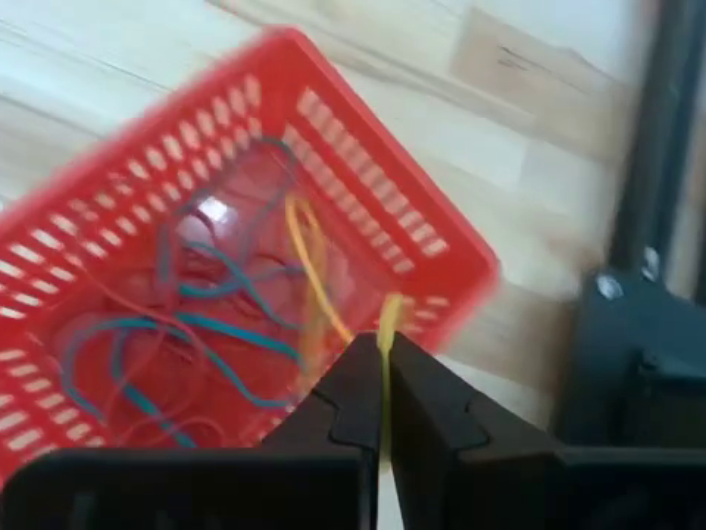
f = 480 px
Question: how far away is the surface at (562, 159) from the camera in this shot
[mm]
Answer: The camera is 251 millimeters from the surface at (562, 159).

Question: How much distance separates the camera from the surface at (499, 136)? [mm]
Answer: The surface at (499, 136) sits about 243 millimeters away.

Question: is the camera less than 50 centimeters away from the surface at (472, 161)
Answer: Yes

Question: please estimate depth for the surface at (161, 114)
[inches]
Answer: 5.7 inches, roughly.

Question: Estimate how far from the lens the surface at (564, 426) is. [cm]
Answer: The depth is 20.4 centimeters.

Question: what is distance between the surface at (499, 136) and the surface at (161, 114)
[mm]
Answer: Close to 166 millimeters.

